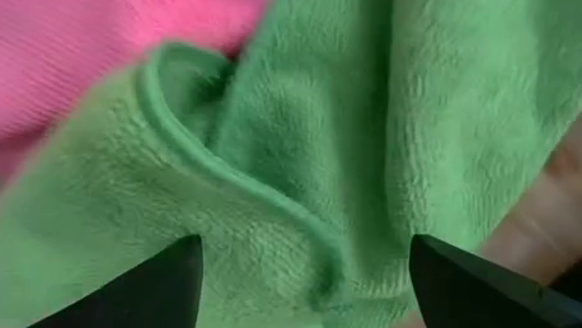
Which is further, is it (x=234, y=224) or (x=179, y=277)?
(x=234, y=224)

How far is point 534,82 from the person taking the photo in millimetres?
147

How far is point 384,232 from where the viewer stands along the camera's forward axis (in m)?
0.147

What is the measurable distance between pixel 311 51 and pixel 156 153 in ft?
0.193

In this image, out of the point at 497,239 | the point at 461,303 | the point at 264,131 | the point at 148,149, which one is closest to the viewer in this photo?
the point at 461,303

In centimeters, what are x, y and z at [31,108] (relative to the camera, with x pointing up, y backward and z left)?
(1.8, -12.9, 8.3)

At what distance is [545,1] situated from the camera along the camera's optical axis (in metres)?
0.141

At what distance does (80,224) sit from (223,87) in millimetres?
63

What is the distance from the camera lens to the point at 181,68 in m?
0.128

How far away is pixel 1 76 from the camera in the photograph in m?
0.125

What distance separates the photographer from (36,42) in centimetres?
12.7

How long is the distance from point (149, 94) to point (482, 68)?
0.104m

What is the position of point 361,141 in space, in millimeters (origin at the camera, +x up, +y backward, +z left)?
(7, -144, -24)

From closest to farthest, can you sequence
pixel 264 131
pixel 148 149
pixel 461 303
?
pixel 461 303 → pixel 148 149 → pixel 264 131

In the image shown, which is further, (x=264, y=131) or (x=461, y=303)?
(x=264, y=131)

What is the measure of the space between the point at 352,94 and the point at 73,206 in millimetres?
95

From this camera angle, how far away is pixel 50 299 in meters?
0.135

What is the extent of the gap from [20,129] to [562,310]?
0.497ft

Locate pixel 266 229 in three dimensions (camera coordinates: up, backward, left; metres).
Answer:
(-0.020, -0.128, 0.008)

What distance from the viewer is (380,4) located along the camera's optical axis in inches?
5.27

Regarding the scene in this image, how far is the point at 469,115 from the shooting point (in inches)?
5.48

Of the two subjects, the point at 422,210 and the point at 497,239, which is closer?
the point at 422,210

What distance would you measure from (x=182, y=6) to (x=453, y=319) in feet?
0.377
